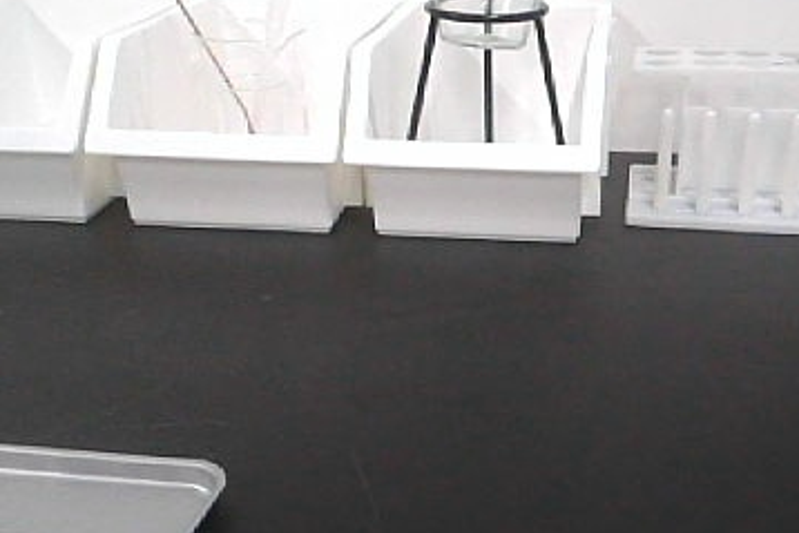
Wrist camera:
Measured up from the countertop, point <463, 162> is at 55mm.
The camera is 253mm above the countertop.
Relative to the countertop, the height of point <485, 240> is 0mm.
